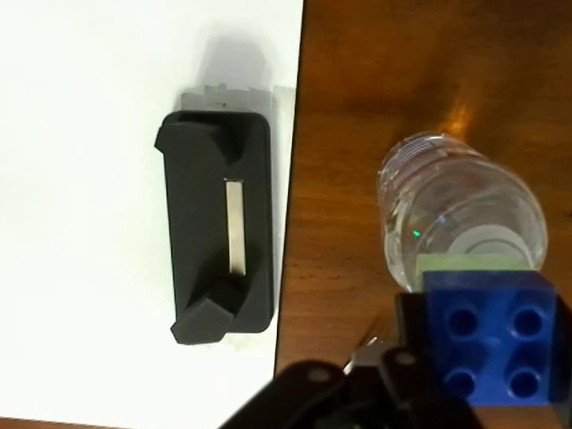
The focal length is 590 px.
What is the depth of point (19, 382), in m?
0.405
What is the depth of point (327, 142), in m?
0.365
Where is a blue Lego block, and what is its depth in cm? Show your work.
Pixel: (489, 305)
Opposite edges: (430, 338), (554, 338)
Size in pixels = 554 - 430 = 124 px
Actual size ≈ 3.1 cm
Distance from the camera = focal length * actual size / size in pixels = 590 * 3.1 / 124 = 14.8 cm
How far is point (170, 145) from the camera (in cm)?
30.8
